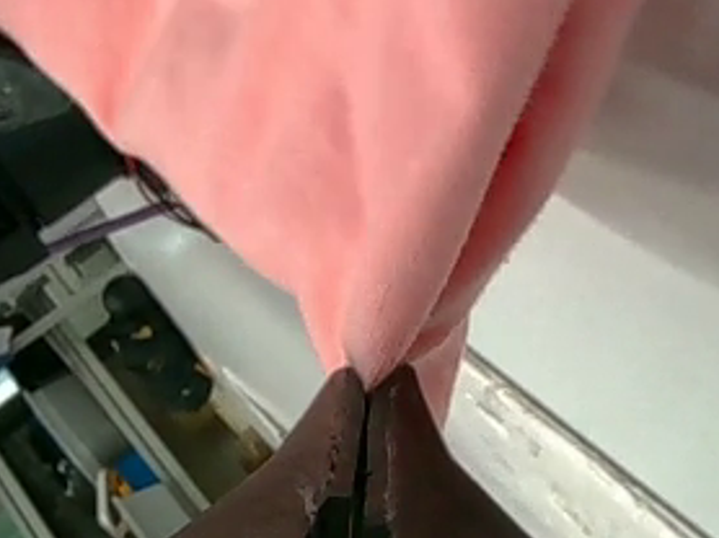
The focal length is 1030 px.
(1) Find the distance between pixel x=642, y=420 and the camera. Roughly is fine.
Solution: 25 cm
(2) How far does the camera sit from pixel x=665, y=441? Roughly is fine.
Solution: 25 cm
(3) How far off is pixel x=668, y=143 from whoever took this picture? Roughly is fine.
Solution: 17 cm
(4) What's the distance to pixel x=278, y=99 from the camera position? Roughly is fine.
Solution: 18 cm
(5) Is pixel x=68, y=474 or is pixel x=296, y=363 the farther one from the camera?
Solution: Pixel x=68, y=474
